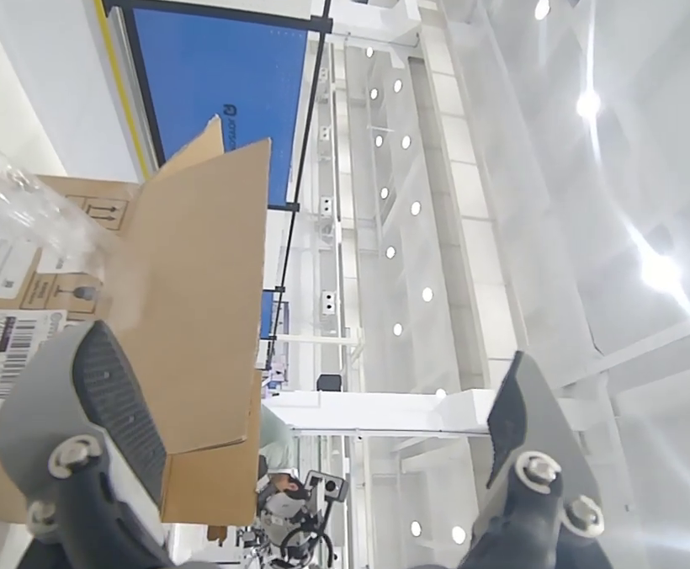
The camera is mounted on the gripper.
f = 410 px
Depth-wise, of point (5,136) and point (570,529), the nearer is point (570,529).
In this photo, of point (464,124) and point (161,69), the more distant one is point (464,124).
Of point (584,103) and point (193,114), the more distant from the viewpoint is point (584,103).
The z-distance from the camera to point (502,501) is 0.08 m.
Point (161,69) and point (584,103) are 4.93 m apart.
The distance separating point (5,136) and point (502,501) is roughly 0.51 m.
